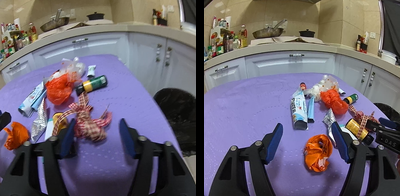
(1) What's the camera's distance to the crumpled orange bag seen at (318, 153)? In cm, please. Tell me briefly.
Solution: I'd say 11.0 cm.
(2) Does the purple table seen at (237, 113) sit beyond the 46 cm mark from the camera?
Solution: nope
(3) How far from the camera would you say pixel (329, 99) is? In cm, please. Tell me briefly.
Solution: Its depth is about 20.7 cm.
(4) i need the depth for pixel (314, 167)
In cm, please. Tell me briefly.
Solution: Estimated at 9.6 cm.
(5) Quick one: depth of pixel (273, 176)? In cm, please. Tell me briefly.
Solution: It's roughly 9.4 cm from the lens.
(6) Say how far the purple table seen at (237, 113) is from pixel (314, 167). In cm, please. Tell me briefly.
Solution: 22.2 cm
